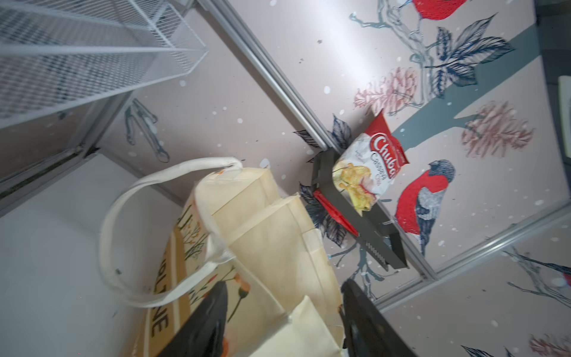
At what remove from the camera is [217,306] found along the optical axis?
78 mm

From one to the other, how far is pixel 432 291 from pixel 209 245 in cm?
102.9

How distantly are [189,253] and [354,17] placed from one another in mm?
531

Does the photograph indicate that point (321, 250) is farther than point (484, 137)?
No

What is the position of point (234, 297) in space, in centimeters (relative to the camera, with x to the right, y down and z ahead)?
(-5.8, 13.4, 23.4)

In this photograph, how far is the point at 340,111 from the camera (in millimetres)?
530

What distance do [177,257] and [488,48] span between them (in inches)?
31.35

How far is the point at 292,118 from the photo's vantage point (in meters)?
0.525

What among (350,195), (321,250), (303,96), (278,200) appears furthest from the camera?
(303,96)

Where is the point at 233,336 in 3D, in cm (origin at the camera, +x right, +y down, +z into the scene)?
(-5.5, 16.2, 21.5)

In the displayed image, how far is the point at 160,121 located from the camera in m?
0.493

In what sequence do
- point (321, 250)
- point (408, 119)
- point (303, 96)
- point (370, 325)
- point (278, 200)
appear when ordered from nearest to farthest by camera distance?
1. point (370, 325)
2. point (321, 250)
3. point (278, 200)
4. point (303, 96)
5. point (408, 119)

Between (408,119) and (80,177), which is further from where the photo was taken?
(408,119)

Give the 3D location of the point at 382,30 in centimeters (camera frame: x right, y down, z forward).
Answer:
(22.2, -30.2, 45.0)

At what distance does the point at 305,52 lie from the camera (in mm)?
452

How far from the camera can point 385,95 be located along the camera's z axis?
0.521 meters

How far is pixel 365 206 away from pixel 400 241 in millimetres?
271

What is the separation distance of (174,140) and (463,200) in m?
0.959

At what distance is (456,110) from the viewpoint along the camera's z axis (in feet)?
1.835

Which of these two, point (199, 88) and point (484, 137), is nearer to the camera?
point (199, 88)

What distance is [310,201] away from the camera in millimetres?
664

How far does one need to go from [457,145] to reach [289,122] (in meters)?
0.526

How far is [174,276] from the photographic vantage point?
0.285 m
